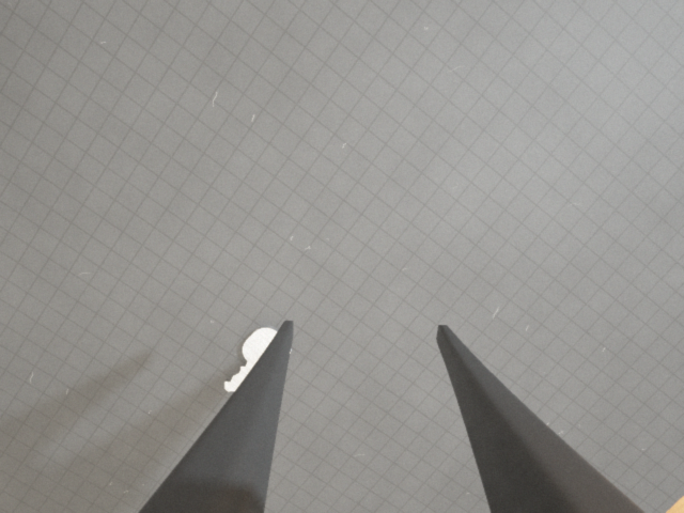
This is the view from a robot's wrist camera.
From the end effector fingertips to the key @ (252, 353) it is 3.4 in.
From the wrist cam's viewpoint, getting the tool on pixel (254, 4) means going up.
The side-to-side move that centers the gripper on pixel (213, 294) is 2.7 in to the left.
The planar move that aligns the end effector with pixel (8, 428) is 6.9 in to the left and 3.5 in down.
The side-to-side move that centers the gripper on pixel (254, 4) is 1.7 in to the left.
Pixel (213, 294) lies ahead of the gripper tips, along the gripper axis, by 2.4 in.
